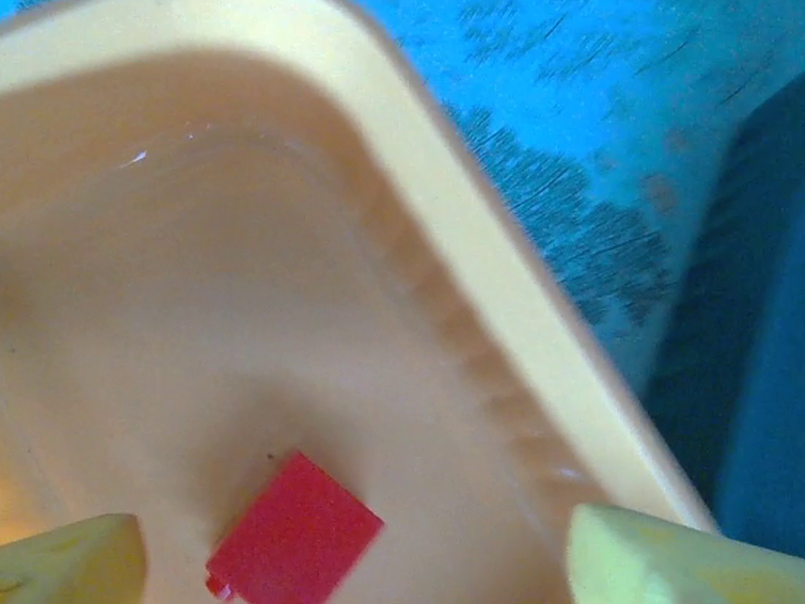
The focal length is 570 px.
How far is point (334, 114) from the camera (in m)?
0.170
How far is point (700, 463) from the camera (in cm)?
15.4
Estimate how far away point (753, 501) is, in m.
0.140
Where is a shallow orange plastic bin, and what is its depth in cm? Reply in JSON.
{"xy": [456, 229], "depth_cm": 15.3}
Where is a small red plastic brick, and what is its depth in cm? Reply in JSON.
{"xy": [296, 543], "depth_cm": 15.1}
